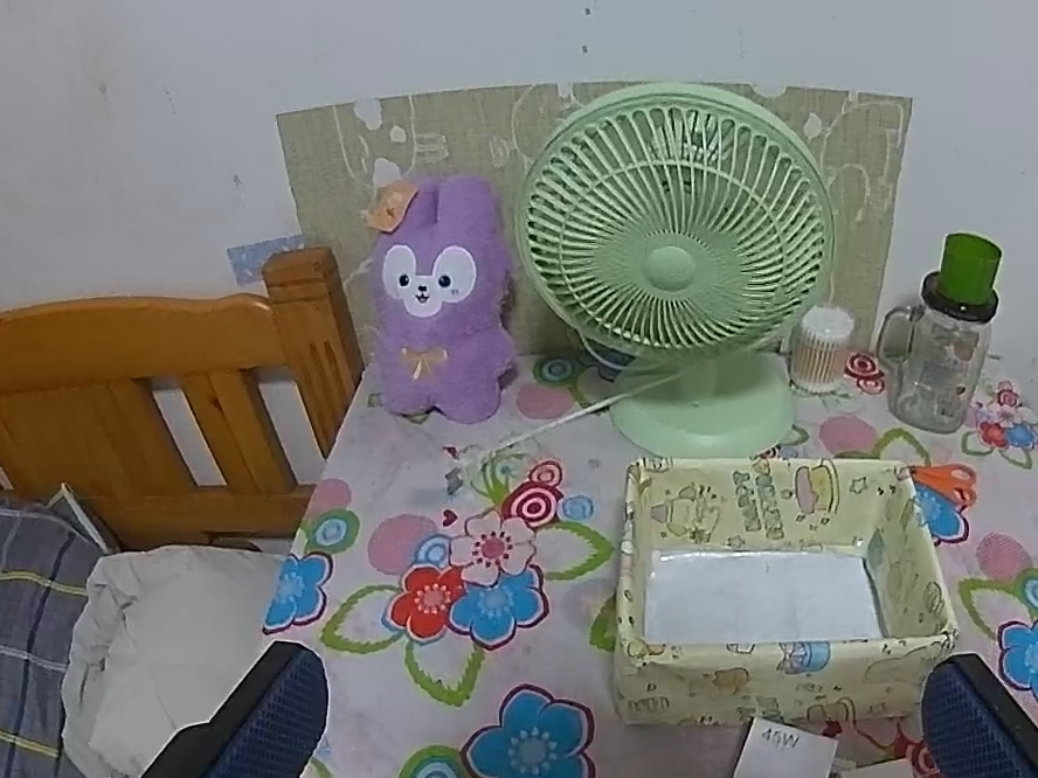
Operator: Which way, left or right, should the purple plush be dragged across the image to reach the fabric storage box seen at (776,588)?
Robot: Right
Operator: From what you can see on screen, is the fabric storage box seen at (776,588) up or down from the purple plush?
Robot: Down
